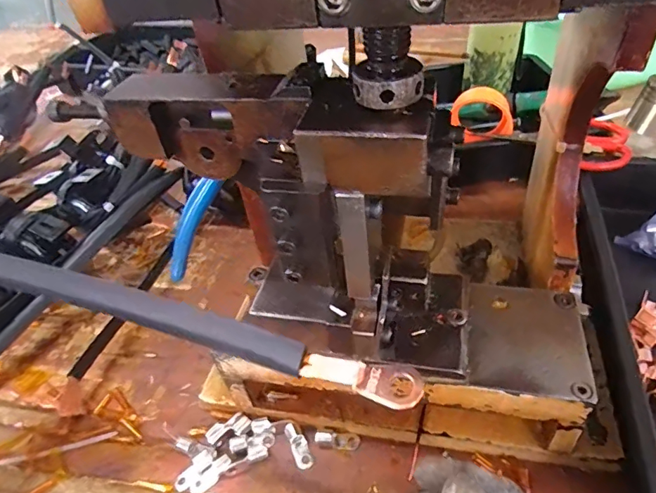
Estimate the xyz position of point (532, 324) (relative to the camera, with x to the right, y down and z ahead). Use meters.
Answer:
(0.134, 0.051, 0.298)

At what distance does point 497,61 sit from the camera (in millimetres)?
606

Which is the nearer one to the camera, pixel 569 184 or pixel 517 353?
pixel 517 353

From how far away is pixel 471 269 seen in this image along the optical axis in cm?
42.5

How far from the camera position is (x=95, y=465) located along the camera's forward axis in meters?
0.355

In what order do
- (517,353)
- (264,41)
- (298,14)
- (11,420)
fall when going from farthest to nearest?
(11,420) > (264,41) > (517,353) > (298,14)

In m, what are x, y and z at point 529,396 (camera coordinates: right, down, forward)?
(0.118, 0.088, 0.267)

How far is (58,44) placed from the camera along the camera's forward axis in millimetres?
1147

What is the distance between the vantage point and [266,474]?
0.333m

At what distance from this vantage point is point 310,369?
20.4 centimetres

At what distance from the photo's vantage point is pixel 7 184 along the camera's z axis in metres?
0.680

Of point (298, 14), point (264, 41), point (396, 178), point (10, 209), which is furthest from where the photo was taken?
point (10, 209)

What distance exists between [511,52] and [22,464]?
0.679m

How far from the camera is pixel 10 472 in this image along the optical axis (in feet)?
1.173

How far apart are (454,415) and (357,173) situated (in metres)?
0.218

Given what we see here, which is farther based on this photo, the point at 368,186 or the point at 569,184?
the point at 569,184

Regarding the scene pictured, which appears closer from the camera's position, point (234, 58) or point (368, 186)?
point (368, 186)

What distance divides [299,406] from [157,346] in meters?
0.160

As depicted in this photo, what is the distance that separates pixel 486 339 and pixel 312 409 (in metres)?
0.140

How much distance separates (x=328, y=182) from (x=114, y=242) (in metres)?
0.427

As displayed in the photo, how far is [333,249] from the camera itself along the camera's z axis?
22.3 centimetres

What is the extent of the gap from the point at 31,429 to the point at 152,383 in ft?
0.310

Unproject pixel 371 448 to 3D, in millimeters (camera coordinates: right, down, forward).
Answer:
(32, 147, 336)
